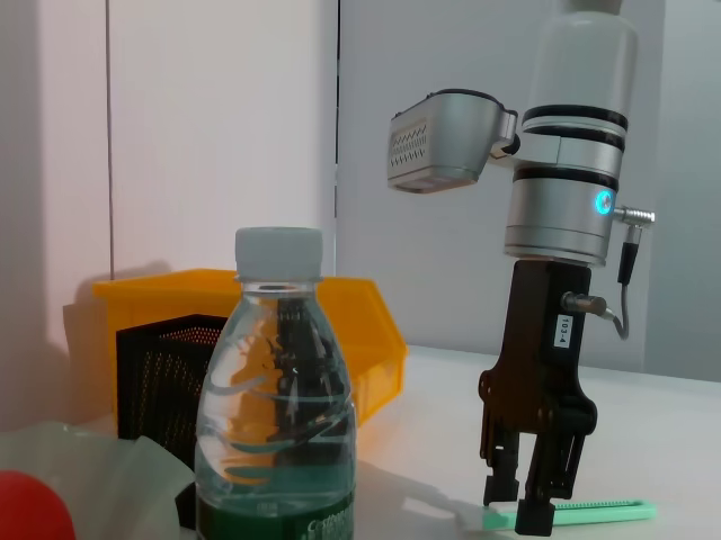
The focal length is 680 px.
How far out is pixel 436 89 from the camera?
2.952ft

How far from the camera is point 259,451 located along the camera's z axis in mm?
227

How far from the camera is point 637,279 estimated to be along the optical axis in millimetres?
827

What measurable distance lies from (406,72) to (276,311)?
2.420 ft

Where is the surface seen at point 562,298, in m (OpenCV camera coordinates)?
(0.109, 0.013, 0.358)

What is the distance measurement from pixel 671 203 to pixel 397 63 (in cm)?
176.7

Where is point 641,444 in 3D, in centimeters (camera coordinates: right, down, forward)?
(22.9, 13.7, 55.0)

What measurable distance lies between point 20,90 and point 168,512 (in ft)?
1.176

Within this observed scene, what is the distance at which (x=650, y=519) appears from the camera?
0.420 metres

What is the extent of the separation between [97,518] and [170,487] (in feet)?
0.182

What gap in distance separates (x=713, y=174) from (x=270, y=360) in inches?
95.81

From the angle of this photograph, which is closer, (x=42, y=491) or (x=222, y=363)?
(x=222, y=363)

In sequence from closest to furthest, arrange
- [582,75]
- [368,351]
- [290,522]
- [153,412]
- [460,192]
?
[290,522] → [582,75] → [153,412] → [368,351] → [460,192]

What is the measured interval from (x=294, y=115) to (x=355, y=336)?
0.368 metres

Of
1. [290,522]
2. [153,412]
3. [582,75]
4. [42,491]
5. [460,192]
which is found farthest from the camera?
[460,192]

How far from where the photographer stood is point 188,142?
0.684 metres

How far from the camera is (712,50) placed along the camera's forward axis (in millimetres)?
2288

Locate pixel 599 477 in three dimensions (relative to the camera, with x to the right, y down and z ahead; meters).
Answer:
(0.173, 0.143, 0.483)

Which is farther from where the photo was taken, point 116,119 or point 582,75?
point 116,119

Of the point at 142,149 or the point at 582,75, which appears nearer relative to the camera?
the point at 582,75

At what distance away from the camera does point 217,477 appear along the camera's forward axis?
0.233 meters

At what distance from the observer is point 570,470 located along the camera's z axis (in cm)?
35.5

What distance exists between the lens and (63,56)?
0.546 meters
